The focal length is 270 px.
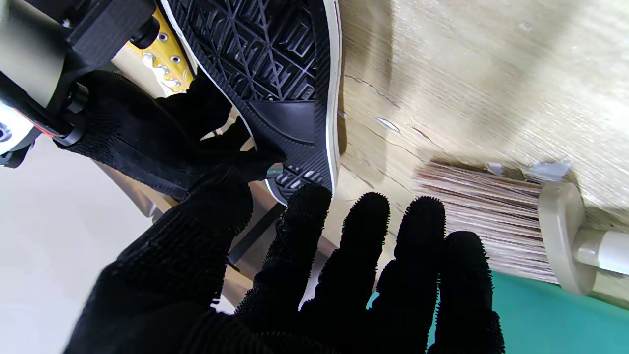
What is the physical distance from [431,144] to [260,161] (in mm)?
116

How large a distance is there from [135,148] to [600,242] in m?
0.244

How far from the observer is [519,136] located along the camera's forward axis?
12.9cm

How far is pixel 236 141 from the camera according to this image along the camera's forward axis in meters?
0.248

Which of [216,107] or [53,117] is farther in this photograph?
[216,107]

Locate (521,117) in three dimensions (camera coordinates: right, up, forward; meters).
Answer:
(0.098, 0.032, 0.122)

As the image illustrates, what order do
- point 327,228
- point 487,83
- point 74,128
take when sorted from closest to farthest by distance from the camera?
point 487,83 < point 74,128 < point 327,228

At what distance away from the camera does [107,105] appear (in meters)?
0.151

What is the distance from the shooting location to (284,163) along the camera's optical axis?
0.207 metres

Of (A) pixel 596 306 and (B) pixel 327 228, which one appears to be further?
(B) pixel 327 228

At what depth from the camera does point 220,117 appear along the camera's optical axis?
23.7cm

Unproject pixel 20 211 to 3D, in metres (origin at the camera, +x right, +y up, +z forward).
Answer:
(-0.607, -0.049, 0.557)

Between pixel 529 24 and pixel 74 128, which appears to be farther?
pixel 74 128

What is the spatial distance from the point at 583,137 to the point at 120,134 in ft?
0.750

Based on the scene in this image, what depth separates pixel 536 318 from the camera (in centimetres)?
17.3

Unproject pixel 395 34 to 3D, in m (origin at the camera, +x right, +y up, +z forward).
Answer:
(0.045, 0.078, 0.135)

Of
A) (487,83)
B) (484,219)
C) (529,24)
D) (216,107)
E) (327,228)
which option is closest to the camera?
(529,24)

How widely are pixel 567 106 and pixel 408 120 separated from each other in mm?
77

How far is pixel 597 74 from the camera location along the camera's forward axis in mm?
93

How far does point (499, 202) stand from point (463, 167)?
29 millimetres

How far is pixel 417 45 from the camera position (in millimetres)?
131

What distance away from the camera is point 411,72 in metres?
0.144

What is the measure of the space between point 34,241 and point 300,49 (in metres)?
0.699
